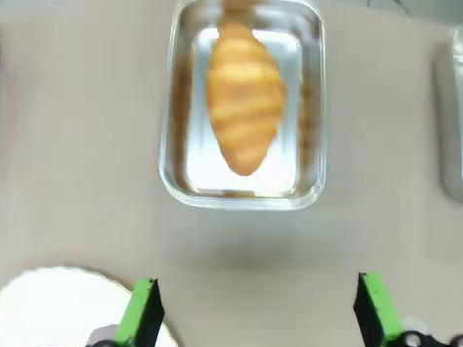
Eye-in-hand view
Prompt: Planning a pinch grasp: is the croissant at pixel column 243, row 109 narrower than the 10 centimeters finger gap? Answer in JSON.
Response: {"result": true}

